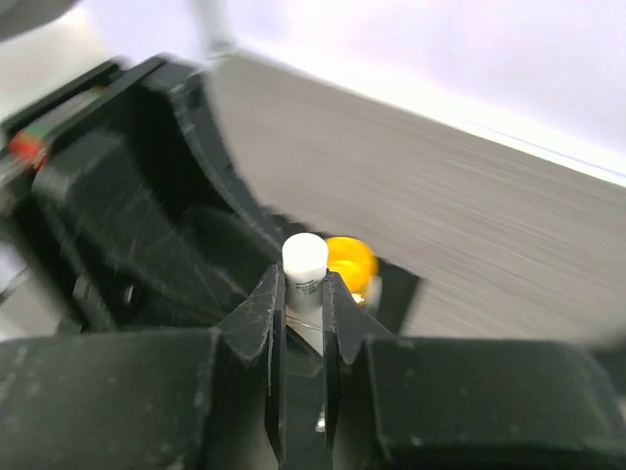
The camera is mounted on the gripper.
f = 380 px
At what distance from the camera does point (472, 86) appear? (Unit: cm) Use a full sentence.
The distance between the camera and point (472, 86) comes out to 67.3 cm.

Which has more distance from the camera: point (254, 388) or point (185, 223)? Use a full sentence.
Between point (185, 223) and point (254, 388), the more distant from the lens is point (185, 223).

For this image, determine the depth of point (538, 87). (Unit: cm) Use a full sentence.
From the lens, point (538, 87) is about 61.8 cm away.

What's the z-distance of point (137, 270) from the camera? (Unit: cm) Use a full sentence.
Point (137, 270) has a depth from the camera of 11.3 cm.

